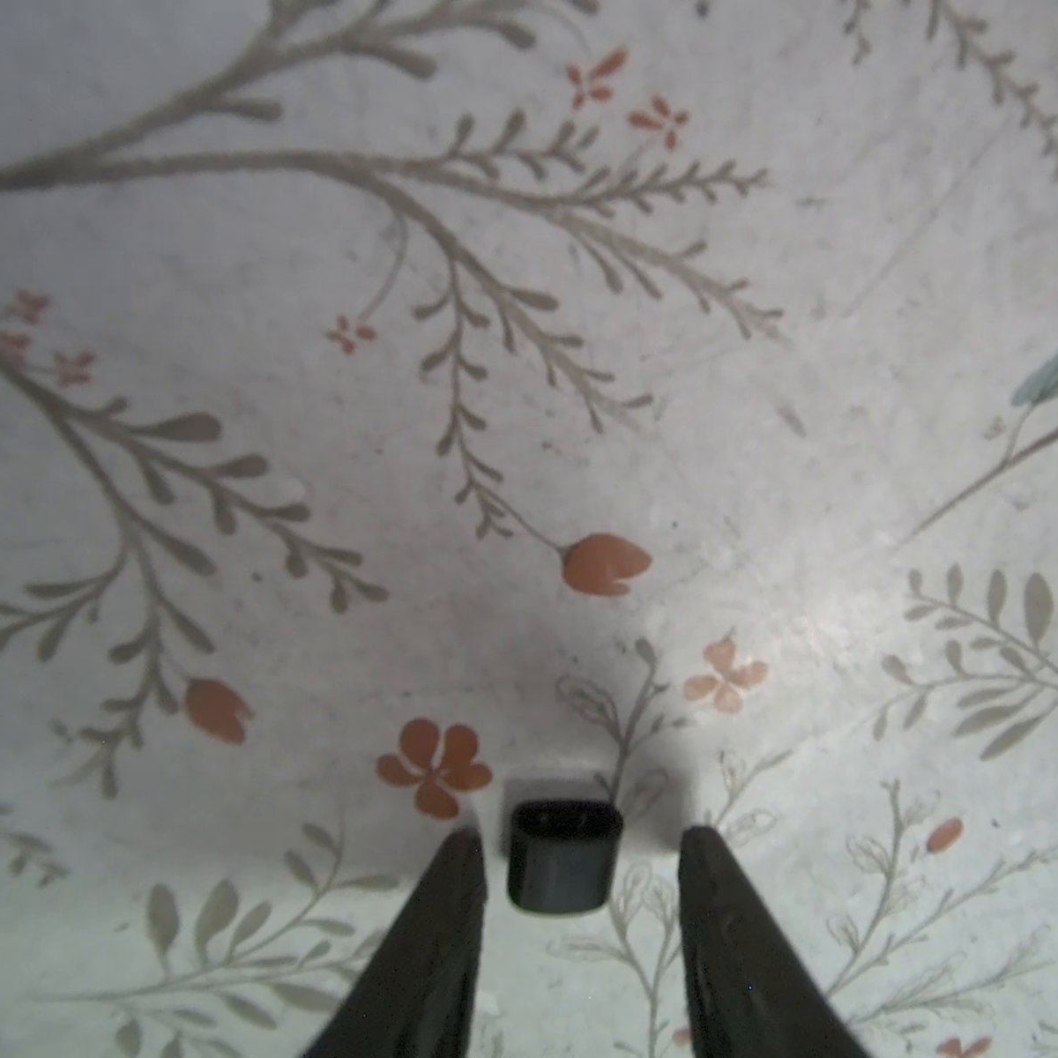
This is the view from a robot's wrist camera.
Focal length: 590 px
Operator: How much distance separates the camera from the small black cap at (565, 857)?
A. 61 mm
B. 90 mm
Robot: B
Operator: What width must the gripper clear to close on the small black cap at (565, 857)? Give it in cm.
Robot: 1.7 cm
